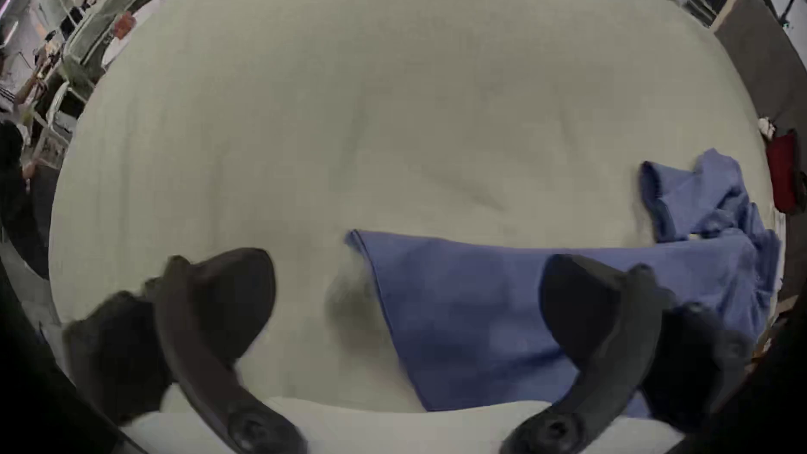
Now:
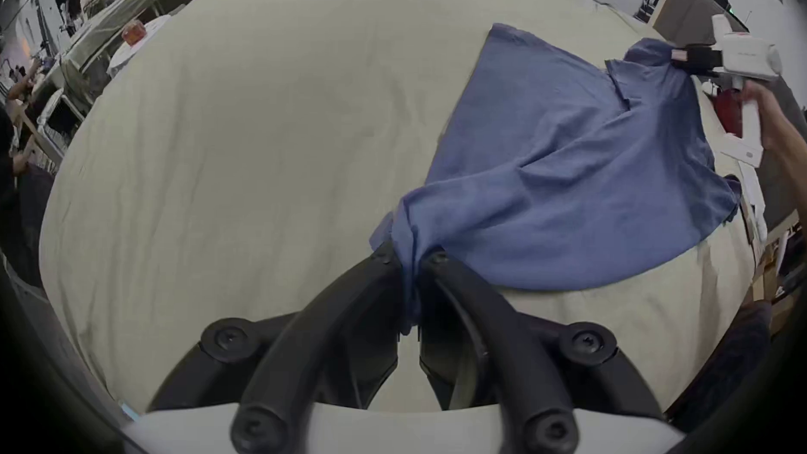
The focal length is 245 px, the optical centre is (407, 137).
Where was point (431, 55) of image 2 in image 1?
[459, 109]
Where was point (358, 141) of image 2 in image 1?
[310, 308]
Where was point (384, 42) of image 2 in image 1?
[377, 72]
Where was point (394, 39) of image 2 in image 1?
[396, 66]
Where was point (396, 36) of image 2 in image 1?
[401, 58]
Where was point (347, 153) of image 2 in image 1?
[295, 324]
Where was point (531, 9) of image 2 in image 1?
[605, 5]
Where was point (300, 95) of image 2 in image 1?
[234, 190]
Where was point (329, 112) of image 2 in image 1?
[270, 239]
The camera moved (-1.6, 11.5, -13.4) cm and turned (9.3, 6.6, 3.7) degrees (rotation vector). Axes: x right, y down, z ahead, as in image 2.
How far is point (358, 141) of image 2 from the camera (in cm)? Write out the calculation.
In image 1: (310, 308)
Lens distortion: too large to triangulate
Estimated depth ≈ 22.2 cm
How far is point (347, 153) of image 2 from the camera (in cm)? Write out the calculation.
In image 1: (295, 324)
Lens distortion: too large to triangulate
Estimated depth ≈ 21.3 cm
